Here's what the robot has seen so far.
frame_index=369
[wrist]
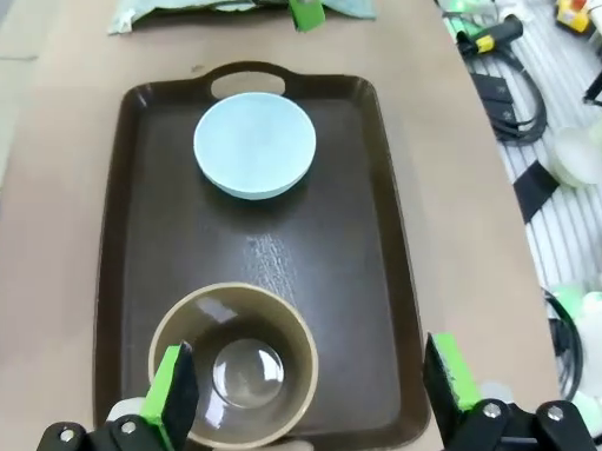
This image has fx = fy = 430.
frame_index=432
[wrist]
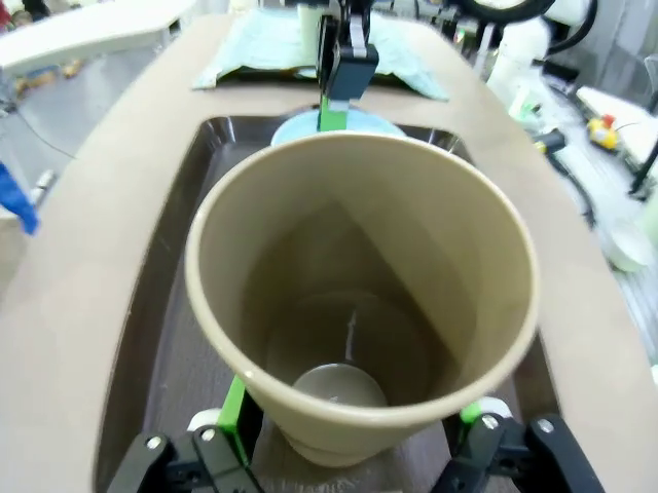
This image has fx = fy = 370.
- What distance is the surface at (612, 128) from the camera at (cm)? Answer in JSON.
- {"result_cm": 75.6}
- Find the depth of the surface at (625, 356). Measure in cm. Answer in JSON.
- {"result_cm": 25.2}
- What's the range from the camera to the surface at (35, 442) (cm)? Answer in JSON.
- {"result_cm": 17.3}
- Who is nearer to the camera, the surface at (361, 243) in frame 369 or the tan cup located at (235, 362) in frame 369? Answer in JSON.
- {"result": "tan cup located at (235, 362) in frame 369"}
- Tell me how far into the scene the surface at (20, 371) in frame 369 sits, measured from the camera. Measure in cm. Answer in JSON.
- {"result_cm": 33.6}
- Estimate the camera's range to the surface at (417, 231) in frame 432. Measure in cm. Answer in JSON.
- {"result_cm": 13.1}
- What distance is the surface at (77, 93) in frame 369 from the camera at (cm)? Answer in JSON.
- {"result_cm": 46.8}
